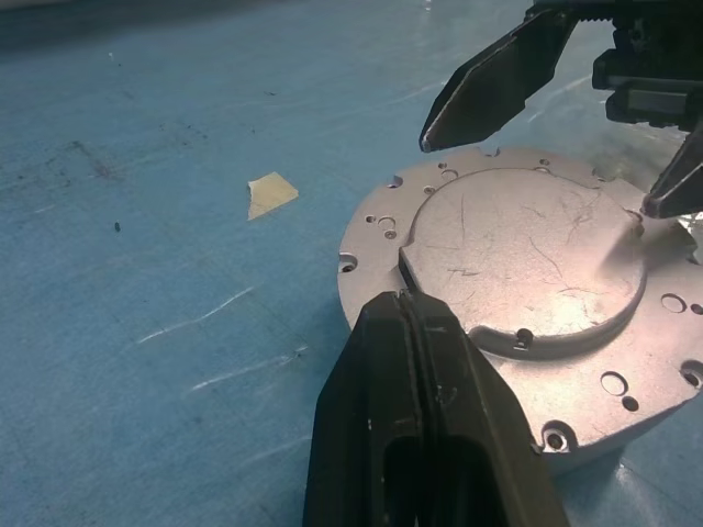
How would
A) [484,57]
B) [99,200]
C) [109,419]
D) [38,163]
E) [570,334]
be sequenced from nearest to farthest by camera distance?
1. [570,334]
2. [109,419]
3. [484,57]
4. [99,200]
5. [38,163]

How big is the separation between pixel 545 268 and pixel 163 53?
1.155 feet

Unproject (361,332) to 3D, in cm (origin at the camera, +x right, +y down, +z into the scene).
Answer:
(0.2, 1.2, 8.2)

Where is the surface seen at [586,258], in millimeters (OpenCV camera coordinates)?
(59, -3, 109)

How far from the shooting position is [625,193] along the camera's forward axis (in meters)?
0.129

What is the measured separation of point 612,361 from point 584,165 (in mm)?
70

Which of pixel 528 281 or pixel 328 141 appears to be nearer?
pixel 528 281

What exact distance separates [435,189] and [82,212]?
16.1 cm

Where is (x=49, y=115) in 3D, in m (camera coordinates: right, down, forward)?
(-0.187, -0.096, 0.261)

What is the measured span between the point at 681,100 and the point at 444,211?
0.316ft

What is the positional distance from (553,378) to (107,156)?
0.238 m

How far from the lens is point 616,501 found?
0.367ft

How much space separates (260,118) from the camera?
26.2 centimetres

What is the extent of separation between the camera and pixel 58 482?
0.113 meters

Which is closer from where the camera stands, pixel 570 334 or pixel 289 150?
pixel 570 334

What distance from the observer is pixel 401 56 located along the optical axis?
1.127 feet

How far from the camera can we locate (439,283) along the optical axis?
4.20 inches

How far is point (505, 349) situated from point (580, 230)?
42 mm

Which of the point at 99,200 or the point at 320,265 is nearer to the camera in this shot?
the point at 320,265

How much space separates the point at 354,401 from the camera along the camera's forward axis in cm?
6.6

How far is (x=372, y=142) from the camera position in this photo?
9.55 inches

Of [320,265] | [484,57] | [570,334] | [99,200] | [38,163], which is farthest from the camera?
[38,163]

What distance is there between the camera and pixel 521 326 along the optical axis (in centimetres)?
9.8
